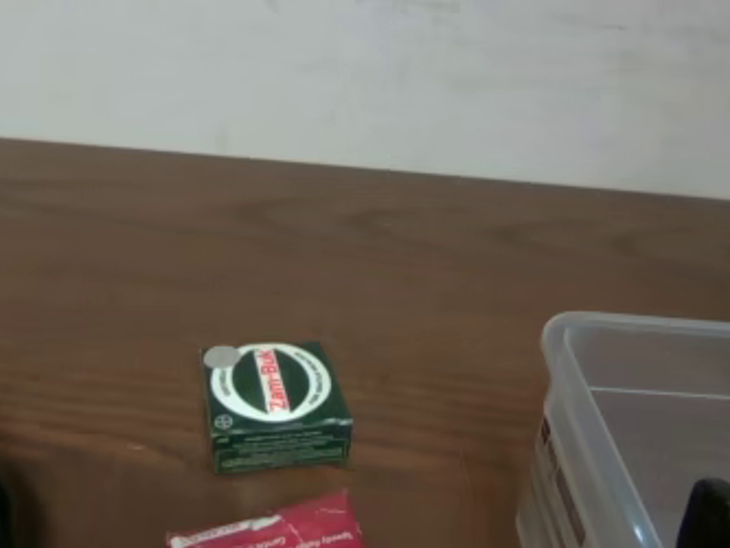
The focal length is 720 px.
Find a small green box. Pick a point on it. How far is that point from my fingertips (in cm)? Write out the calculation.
Where the fingertips would meet: pixel (318, 520), depth ≈ 9.5 cm
Small green box: pixel (279, 413), depth ≈ 32.1 cm
Ahead = object depth − fingertip depth = 32.1 − 9.5 = 22.6 cm
Right of the fingertips ≈ -2.0 cm
Down from the fingertips ≈ 3.1 cm
Distance = √(ahead² + right² + down²) = √(22.6² + (-2.0)² + 3.1²) = 22.9 cm
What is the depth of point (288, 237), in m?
0.510
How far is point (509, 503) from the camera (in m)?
0.323
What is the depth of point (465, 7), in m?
0.551
